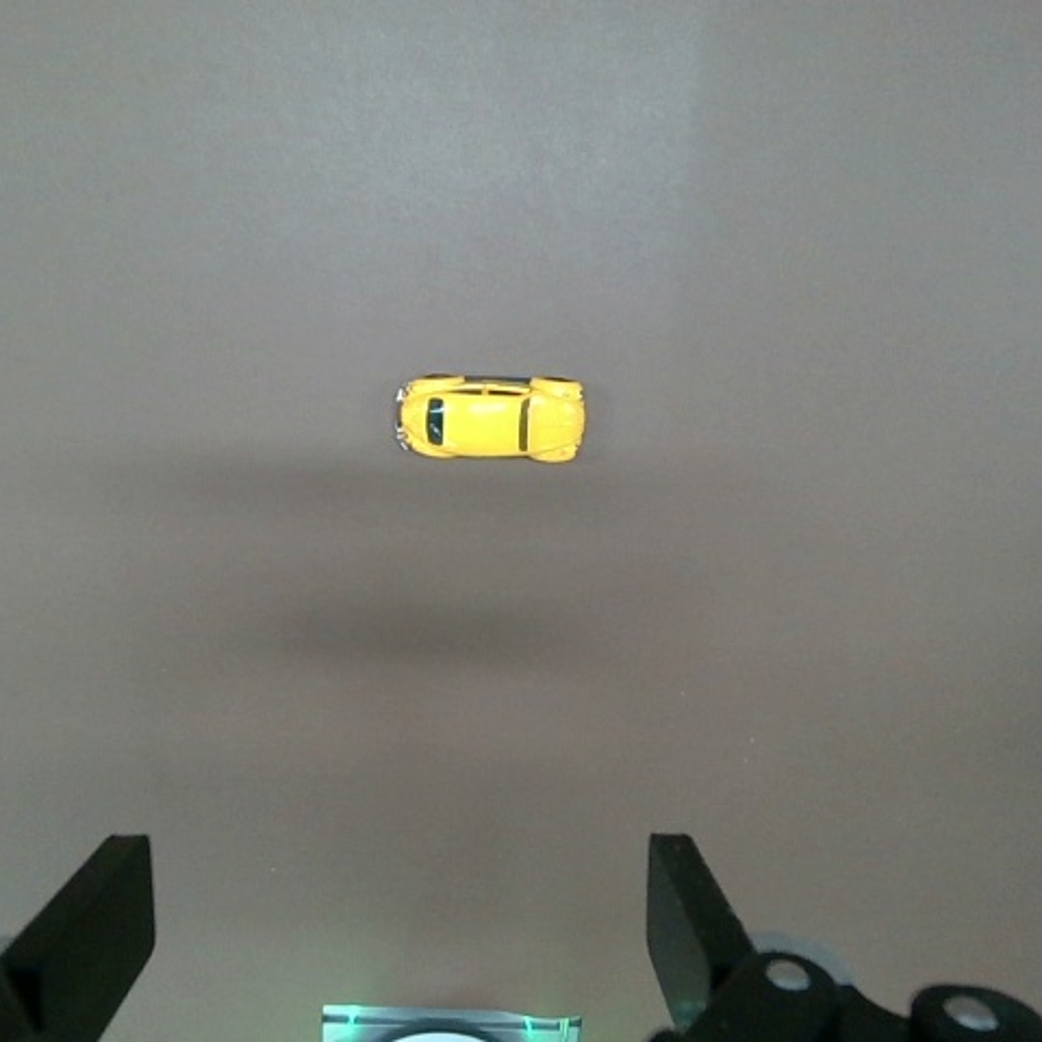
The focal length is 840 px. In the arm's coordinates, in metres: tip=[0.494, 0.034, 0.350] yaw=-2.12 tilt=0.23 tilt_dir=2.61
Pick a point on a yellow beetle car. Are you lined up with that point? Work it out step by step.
Yellow beetle car: pixel (452, 417)
Spot straight below the gripper: (433, 453)
Error right in the picture: about 0.011 m
Error up in the picture: about 0.022 m
Picture right, in the arm's axes = (cos(yaw), sin(yaw)) = (cos(-2.12), sin(-2.12)) = (-0.522, -0.853)
Picture up, in the arm's axes = (-sin(yaw), cos(yaw)) = (0.853, -0.522)
Move = error right * picture right + error up * picture up = 0.011 * (-0.522, -0.853) + 0.022 * (0.853, -0.522) = (0.013, -0.021) m
Target = tip + move = (0.494, 0.034) + (0.013, -0.021) = (0.507, 0.013) m
Distance to move = sqrt(0.013^2 + (-0.021)^2) = 0.025 m
Lined up (within 0.02 m)? 0.025 >= 0.02, so no
